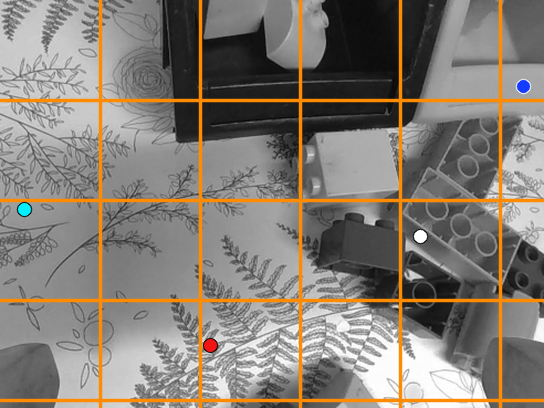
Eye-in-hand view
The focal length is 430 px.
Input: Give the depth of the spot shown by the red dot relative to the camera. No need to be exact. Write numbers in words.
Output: Twenty centimetres.
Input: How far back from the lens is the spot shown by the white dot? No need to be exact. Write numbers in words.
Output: Twenty-two centimetres.
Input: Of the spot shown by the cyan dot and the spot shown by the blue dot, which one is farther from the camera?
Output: The spot shown by the blue dot.
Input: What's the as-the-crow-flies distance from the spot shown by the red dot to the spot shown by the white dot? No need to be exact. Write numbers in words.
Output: Twelve centimetres.
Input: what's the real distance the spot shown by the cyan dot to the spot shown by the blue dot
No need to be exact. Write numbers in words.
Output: Twenty-six centimetres.
